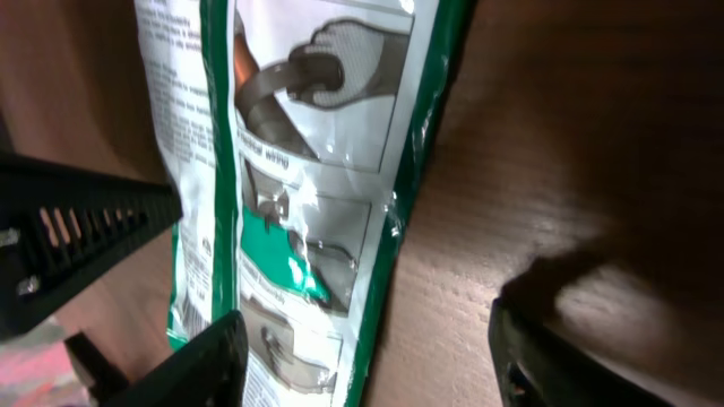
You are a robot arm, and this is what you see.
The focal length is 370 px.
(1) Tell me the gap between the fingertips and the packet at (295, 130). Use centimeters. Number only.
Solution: 5.7
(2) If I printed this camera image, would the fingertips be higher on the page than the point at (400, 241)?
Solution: no
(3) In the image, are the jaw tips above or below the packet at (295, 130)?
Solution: below
